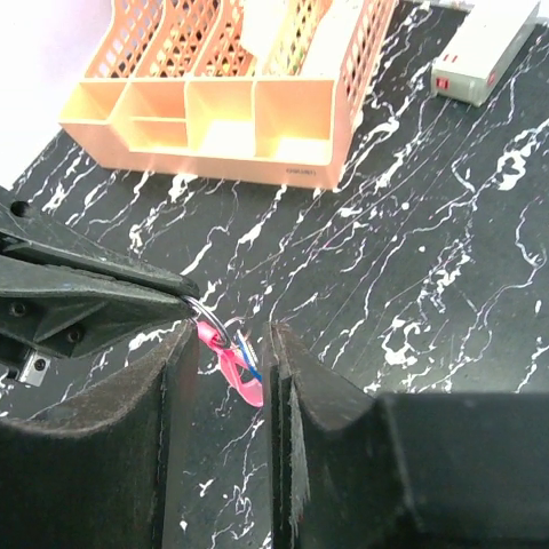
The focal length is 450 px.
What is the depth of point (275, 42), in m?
0.459
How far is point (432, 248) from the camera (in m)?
0.403
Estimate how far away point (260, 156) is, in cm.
47.0
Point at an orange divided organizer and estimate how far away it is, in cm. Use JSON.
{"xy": [173, 97], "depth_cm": 50.4}
